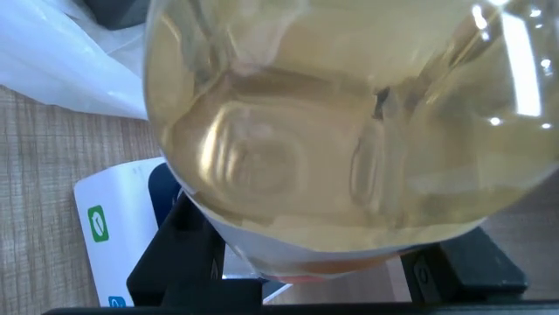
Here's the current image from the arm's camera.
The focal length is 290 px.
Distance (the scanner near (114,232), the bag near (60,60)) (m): 0.077
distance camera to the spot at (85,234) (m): 0.143
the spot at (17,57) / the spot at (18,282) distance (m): 0.100
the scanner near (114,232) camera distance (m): 0.129
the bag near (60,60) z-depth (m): 0.118
